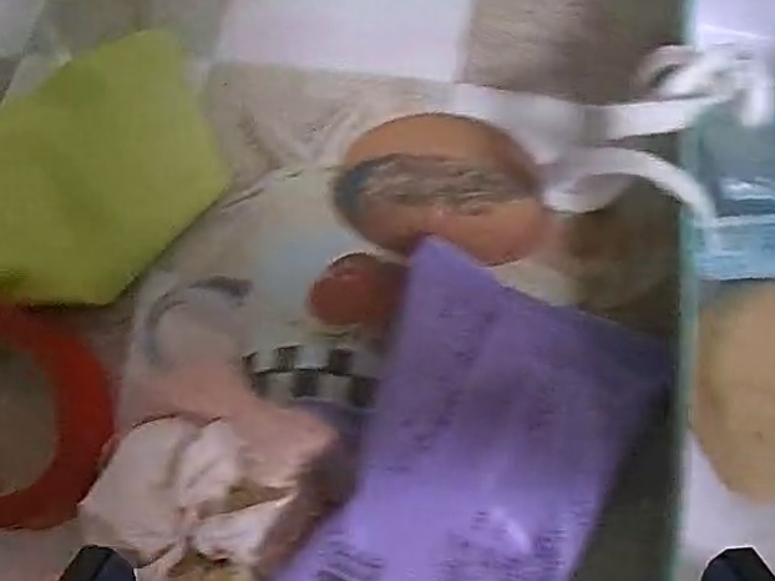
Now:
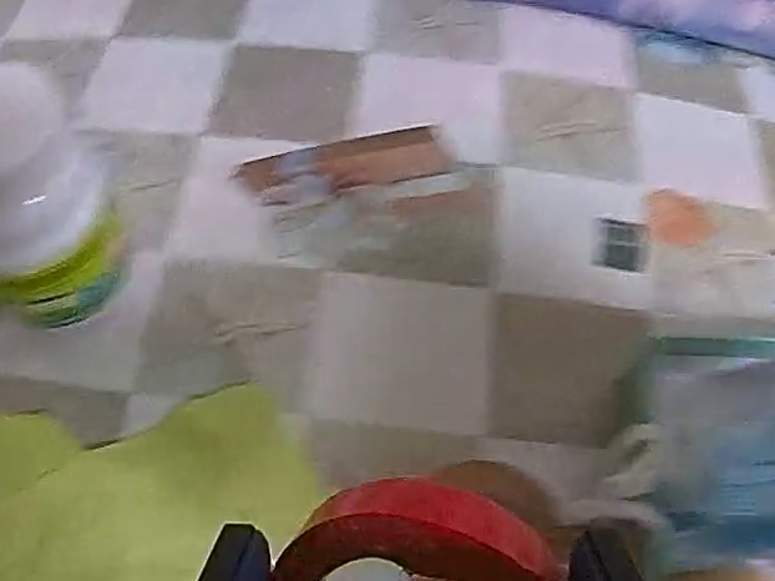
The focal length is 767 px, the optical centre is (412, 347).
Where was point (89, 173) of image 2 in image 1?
out of view
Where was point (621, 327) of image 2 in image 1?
out of view
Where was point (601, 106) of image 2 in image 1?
out of view
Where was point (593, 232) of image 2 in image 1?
out of view
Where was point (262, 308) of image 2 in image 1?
out of view
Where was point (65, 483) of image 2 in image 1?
out of view
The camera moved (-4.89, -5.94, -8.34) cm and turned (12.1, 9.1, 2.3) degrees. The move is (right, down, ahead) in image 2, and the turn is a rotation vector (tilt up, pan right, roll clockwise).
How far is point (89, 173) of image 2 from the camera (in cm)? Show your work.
In image 1: out of view, so can't triangulate
Depth by eye ≈ 23.5 cm
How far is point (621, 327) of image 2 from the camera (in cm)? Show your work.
In image 1: out of view, so can't triangulate
Depth by eye ≈ 30.5 cm
